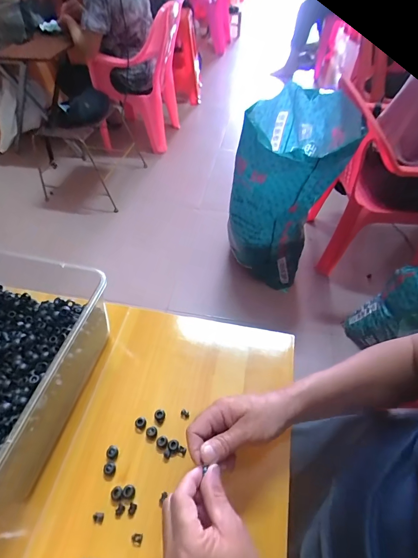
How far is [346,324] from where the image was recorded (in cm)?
108.8

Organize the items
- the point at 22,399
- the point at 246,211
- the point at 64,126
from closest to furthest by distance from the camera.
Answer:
the point at 22,399 → the point at 246,211 → the point at 64,126

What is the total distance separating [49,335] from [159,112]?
170.9 centimetres

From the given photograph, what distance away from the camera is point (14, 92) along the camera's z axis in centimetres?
162.0

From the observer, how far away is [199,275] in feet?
5.889

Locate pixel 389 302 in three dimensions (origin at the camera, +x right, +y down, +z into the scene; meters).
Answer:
(0.543, 0.071, 0.950)

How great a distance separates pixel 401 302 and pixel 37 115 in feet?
6.285

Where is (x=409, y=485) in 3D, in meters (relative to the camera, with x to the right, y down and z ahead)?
(0.217, 0.223, 0.344)

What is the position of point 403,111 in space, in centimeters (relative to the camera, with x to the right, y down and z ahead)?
(56.5, -48.6, 91.8)

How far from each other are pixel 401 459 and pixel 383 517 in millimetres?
64

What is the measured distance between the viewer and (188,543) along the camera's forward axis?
0.891ft

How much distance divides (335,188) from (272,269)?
49.4 centimetres

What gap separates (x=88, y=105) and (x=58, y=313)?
137.6 centimetres

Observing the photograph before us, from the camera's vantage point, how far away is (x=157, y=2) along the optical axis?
1.477m

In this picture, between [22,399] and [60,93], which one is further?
[60,93]

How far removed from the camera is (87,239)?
63.48 inches

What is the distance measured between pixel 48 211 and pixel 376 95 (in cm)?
170.7

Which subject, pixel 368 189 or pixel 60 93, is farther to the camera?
pixel 60 93

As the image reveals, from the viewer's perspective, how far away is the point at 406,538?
32.2 centimetres

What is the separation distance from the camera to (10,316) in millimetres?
517

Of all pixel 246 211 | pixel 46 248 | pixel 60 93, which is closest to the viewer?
pixel 246 211

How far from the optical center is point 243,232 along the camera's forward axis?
3.472ft

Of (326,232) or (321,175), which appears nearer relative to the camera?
(321,175)
